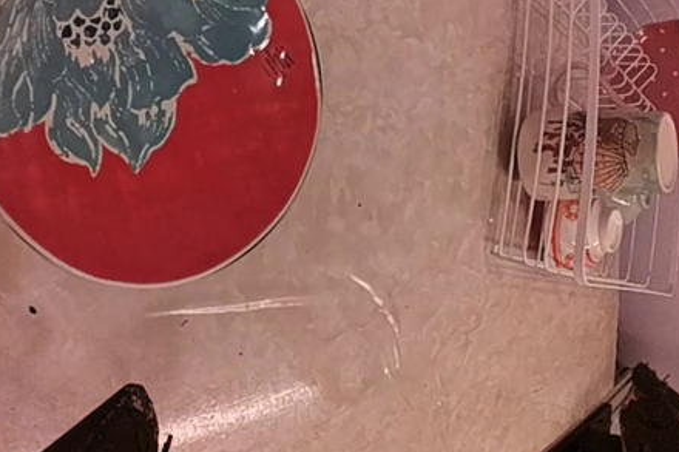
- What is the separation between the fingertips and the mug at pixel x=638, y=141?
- 41.1 centimetres
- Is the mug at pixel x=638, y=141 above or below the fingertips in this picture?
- above
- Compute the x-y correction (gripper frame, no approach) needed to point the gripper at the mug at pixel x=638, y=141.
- right: 22.2 centimetres; down: 10.1 centimetres
